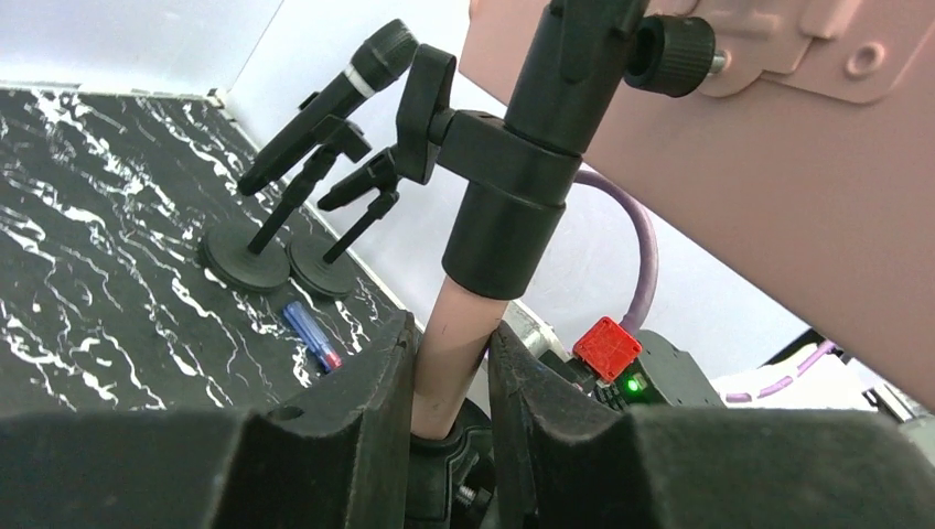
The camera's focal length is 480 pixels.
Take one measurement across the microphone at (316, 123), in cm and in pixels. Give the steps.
True size ≈ 23.3 cm
Endpoints: (245, 195), (409, 31)
Apparent size = √((409 − 245)² + (195 − 31)²) = 232 px
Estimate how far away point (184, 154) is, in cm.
63.7
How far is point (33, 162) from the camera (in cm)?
47.0
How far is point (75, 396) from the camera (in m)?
0.366
